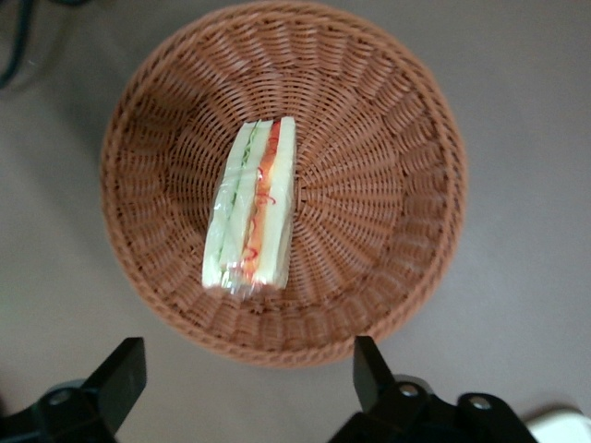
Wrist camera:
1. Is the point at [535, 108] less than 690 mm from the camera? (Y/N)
Y
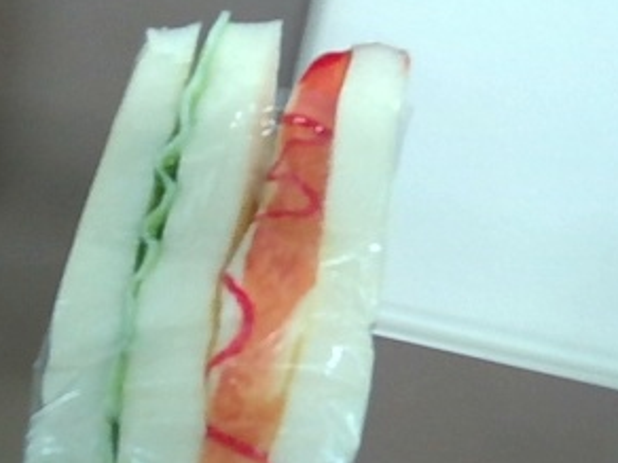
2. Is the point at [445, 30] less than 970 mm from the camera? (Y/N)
Y
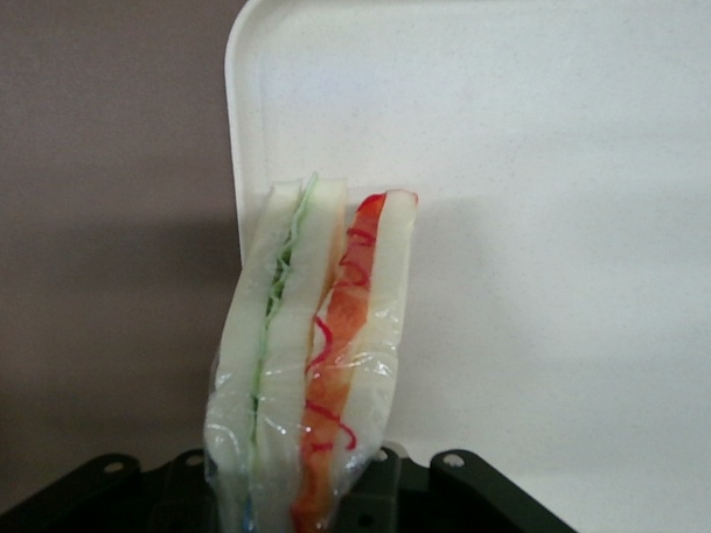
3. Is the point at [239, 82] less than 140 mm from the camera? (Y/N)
N
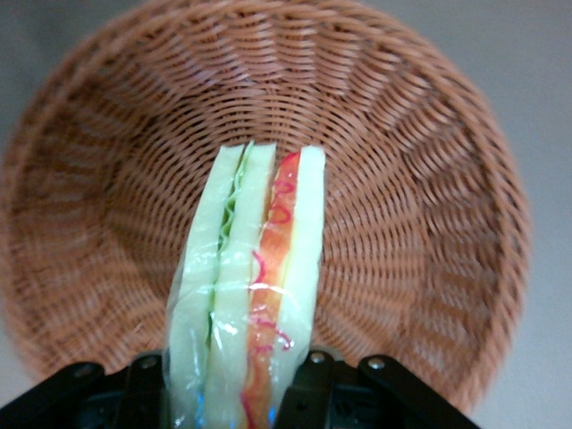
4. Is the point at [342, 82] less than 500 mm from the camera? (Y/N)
Y
